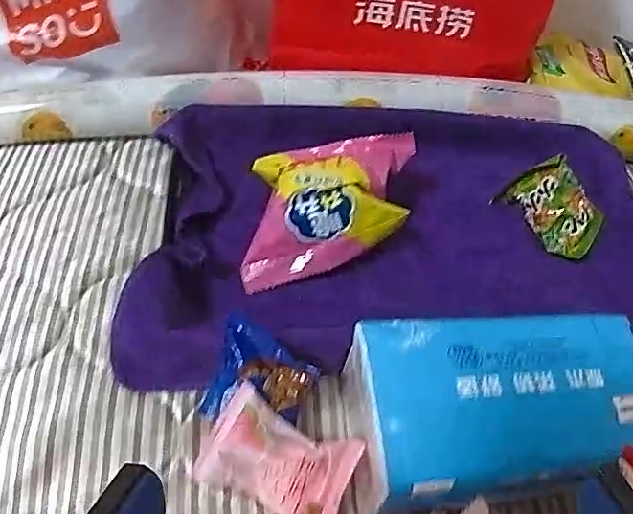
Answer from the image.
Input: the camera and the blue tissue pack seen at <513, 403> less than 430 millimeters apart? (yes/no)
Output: Yes
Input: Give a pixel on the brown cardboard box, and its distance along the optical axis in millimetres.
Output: I can't spot any brown cardboard box.
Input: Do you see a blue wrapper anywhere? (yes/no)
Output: Yes
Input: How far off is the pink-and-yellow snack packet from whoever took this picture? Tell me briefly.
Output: The camera sees the pink-and-yellow snack packet at a depth of 339 millimeters.
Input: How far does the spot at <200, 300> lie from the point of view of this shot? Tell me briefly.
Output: From where the picture was taken, the spot at <200, 300> is about 338 millimeters away.
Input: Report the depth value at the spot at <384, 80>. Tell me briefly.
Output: The spot at <384, 80> appears at a camera distance of 443 millimeters.
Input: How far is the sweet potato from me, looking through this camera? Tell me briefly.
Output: I can't find the sweet potato in this picture.
